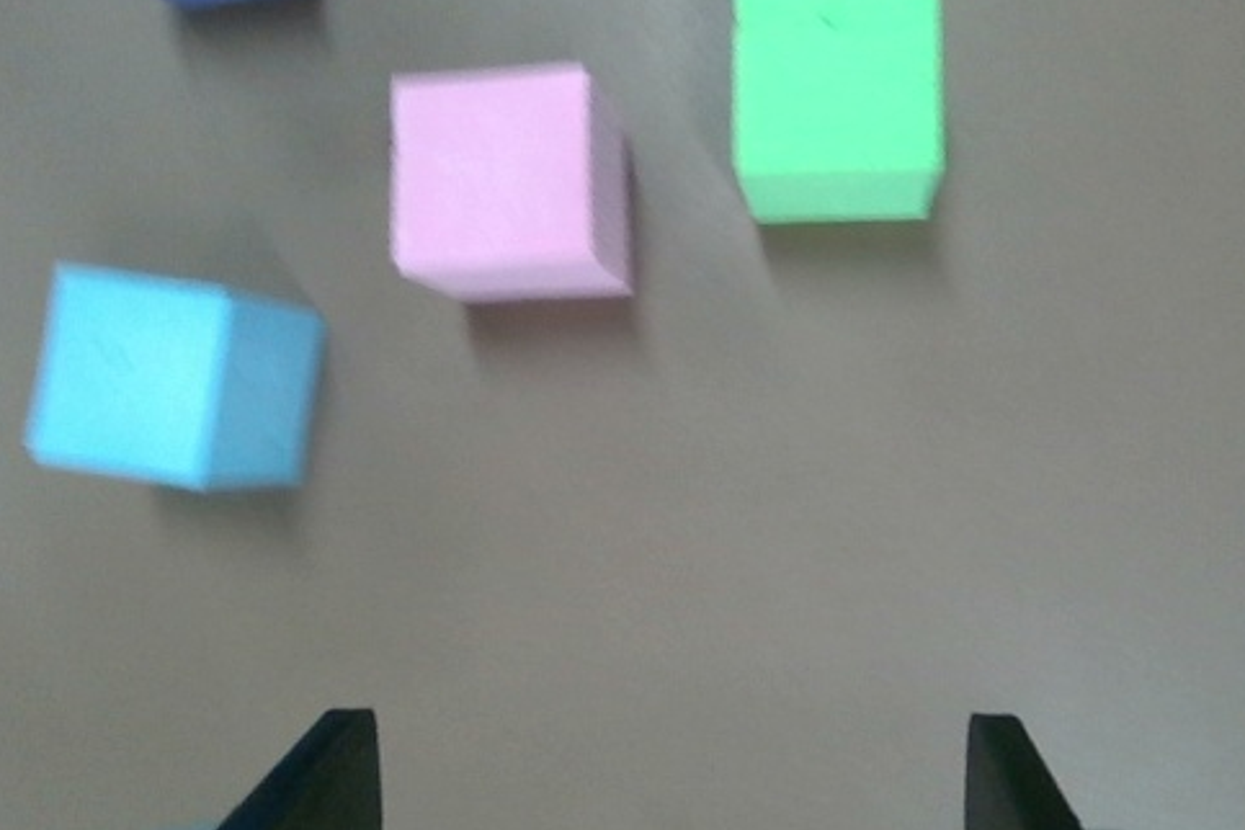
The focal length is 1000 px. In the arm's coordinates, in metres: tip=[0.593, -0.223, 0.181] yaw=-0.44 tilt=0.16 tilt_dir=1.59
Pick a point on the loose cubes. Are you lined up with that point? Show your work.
Loose cubes: pixel (514, 186)
Going straight down, the gripper lands at: (746, 599)
Error right in the image ~ -0.064 m
Error up in the image ~ 0.133 m
Image right, in the arm's axes = (cos(yaw), sin(yaw)) = (cos(-0.44), sin(-0.44)) = (0.905, -0.426)
Image up, in the arm's axes = (-sin(yaw), cos(yaw)) = (0.426, 0.905)
Move = error right * image right + error up * image up = -0.064 * (0.905, -0.426) + 0.133 * (0.426, 0.905) = (-0.001, 0.148) m
New position = tip + move = (0.593, -0.223) + (-0.001, 0.148) = (0.592, -0.075) m
Length of the move = sqrt((-0.001)**2 + 0.148**2) = 0.148 m
Lined up (within 0.02 m)? 0.148 >= 0.02, so no
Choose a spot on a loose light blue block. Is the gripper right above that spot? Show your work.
Loose light blue block: pixel (171, 372)
Going straight down, the gripper lands at: (746, 599)
Error right in the image ~ -0.175 m
Error up in the image ~ 0.080 m
Image right, in the arm's axes = (cos(yaw), sin(yaw)) = (cos(-0.44), sin(-0.44)) = (0.905, -0.426)
Image up, in the arm's axes = (-sin(yaw), cos(yaw)) = (0.426, 0.905)
Move = error right * image right + error up * image up = -0.175 * (0.905, -0.426) + 0.080 * (0.426, 0.905) = (-0.124, 0.147) m
New position = tip + move = (0.593, -0.223) + (-0.124, 0.147) = (0.469, -0.076) m
Length of the move = sqrt((-0.124)**2 + 0.147**2) = 0.192 m
Lined up (within 0.02 m)? 0.192 >= 0.02, so no
